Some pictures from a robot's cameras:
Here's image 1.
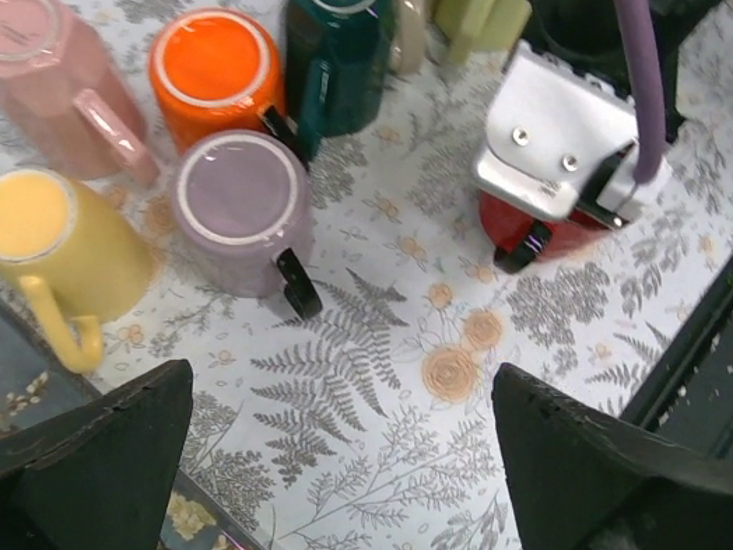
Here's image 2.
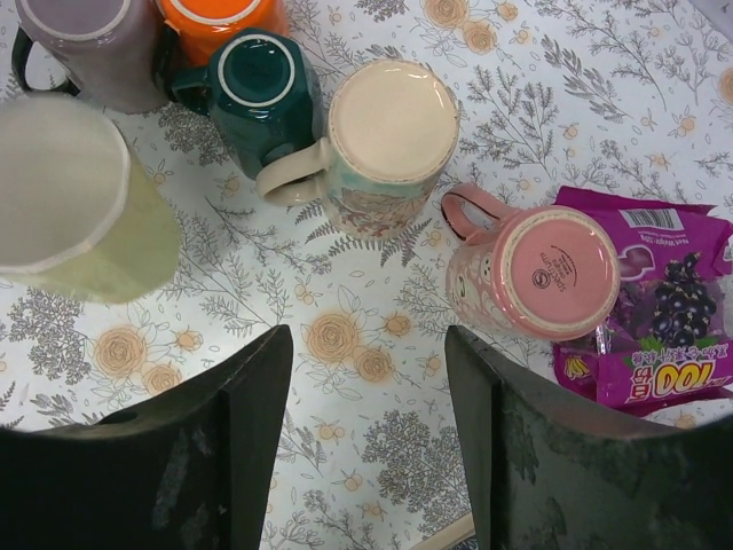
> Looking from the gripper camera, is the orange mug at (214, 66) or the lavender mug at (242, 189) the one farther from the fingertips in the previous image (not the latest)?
The orange mug.
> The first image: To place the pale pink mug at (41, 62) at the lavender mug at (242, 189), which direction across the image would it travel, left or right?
Right.
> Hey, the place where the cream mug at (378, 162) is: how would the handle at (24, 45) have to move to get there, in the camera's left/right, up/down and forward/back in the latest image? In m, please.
0.241 m right, 0.096 m down, 0.056 m back.
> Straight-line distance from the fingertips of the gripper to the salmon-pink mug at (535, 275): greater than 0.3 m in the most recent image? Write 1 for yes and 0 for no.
0
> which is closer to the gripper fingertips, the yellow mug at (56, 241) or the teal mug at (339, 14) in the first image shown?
The yellow mug.
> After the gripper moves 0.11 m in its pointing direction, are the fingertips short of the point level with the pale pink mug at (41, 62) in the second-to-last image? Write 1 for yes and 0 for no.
1
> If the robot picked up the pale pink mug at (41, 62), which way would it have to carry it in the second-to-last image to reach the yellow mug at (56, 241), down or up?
Down.
